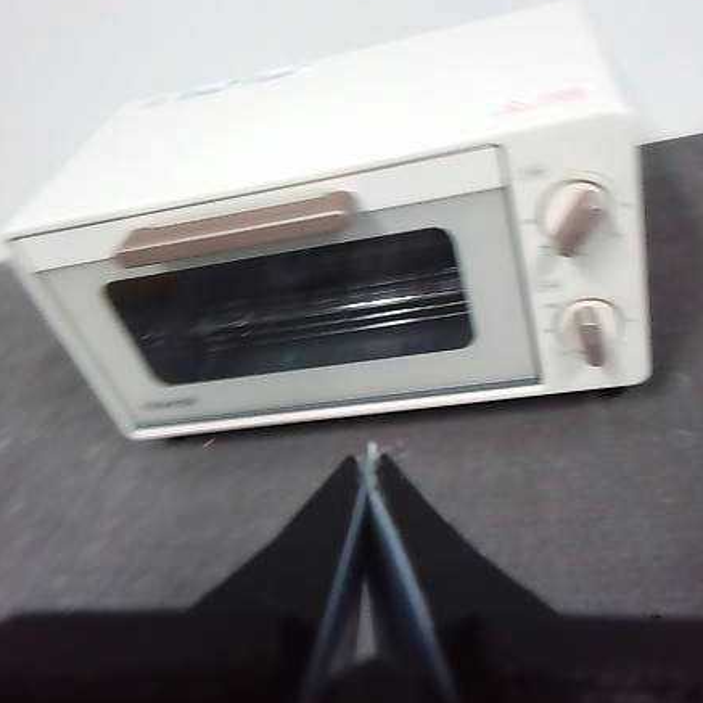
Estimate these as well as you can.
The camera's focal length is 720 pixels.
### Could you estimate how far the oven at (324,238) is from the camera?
41.2 cm

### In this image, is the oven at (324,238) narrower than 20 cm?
Nope

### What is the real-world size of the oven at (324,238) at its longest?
36.1 cm

